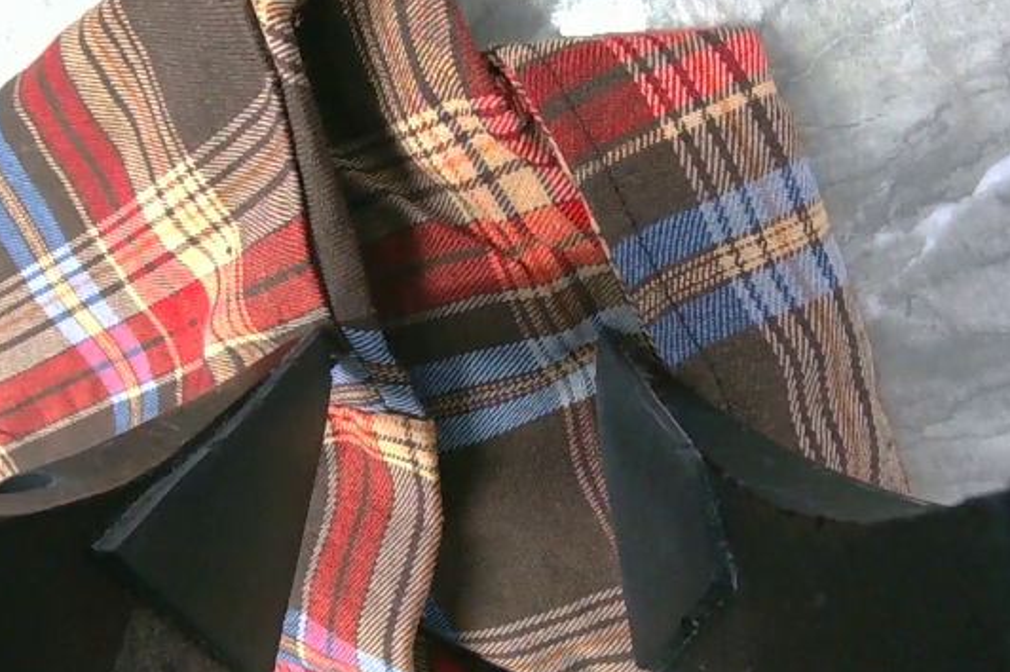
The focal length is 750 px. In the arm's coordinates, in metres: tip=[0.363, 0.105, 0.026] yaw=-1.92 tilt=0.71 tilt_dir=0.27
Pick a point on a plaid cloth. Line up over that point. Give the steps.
Plaid cloth: at (274, 145)
Where the gripper would land: (459, 352)
Offset right in the picture: about -0.029 m
Offset up in the picture: about 0.042 m
Picture right, in the arm's axes = (cos(yaw), sin(yaw)) = (cos(-1.92), sin(-1.92)) = (-0.342, -0.940)
Picture up, in the arm's axes = (-sin(yaw), cos(yaw)) = (0.940, -0.342)
Move = offset right * picture right + offset up * picture up = -0.029 * (-0.342, -0.940) + 0.042 * (0.940, -0.342) = (0.049, 0.013) m
Goal = tip + move = (0.363, 0.105) + (0.049, 0.013) = (0.412, 0.118) m
Length of the move = sqrt(0.049^2 + 0.013^2) = 0.051 m
Lined up before the move (within 0.02 m)? 0.051 >= 0.02, so no
